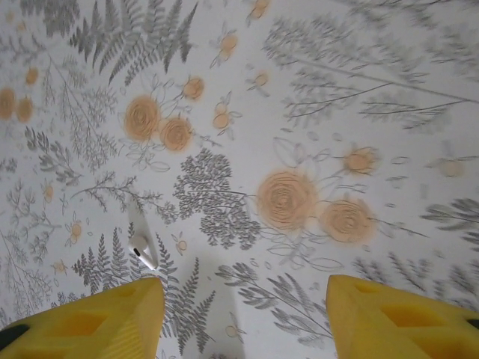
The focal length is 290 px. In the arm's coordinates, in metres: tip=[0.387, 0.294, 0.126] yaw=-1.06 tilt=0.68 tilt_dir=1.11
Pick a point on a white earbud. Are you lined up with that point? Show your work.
White earbud: at (138, 247)
Spot straight below the gripper: (311, 248)
Gap right in the picture ≈ -0.137 m
Gap up in the picture ≈ -0.003 m
Picture right, in the arm's axes = (cos(yaw), sin(yaw)) = (cos(-1.06), sin(-1.06)) = (0.489, -0.872)
Picture up, in the arm's axes = (-sin(yaw), cos(yaw)) = (0.872, 0.489)
Move = gap right × picture right + gap up × picture up = -0.137 × (0.489, -0.872) + (-0.003) × (0.872, 0.489) = (-0.070, 0.118) m
New position = tip + move = (0.387, 0.294) + (-0.070, 0.118) = (0.317, 0.412) m
Distance to move = √((-0.070)² + 0.118²) = 0.137 m
Lined up (within 0.02 m)? 0.137 ≥ 0.02, so no
